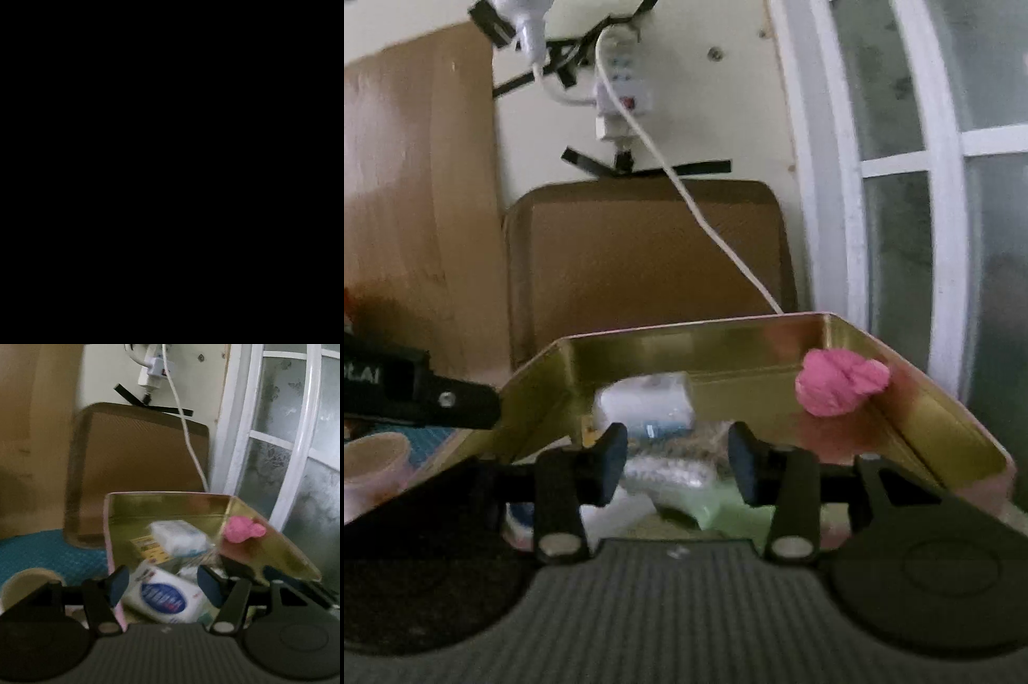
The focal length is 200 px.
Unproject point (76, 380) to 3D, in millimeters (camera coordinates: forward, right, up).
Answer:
(277, -179, 263)

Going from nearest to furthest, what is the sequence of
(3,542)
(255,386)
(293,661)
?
(293,661), (3,542), (255,386)

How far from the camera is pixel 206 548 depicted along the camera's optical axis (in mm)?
307

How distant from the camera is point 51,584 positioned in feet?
0.263

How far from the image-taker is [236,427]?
1.667ft

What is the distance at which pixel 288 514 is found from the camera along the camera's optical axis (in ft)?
1.332

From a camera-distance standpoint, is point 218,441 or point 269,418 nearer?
point 269,418

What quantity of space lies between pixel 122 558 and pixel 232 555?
0.202 m

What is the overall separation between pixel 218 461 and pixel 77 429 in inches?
15.62

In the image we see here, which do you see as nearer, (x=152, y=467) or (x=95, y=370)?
(x=95, y=370)

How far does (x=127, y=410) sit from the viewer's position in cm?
35.8

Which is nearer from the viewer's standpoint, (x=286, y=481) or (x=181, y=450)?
(x=286, y=481)

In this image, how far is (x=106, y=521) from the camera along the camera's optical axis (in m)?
0.270

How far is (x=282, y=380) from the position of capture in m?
0.356

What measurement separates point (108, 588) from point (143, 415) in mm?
380

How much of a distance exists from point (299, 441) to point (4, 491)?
63.1 cm

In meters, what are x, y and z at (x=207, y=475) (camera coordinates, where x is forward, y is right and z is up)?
(0.560, 0.110, 0.113)

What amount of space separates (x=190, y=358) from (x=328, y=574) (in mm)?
618

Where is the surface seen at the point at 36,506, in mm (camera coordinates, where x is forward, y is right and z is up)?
(344, -285, 20)

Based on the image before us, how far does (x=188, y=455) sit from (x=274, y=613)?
447 mm

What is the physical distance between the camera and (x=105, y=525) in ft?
0.857

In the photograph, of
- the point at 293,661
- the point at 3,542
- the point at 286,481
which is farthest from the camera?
the point at 286,481

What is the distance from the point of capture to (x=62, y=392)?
27.4 centimetres
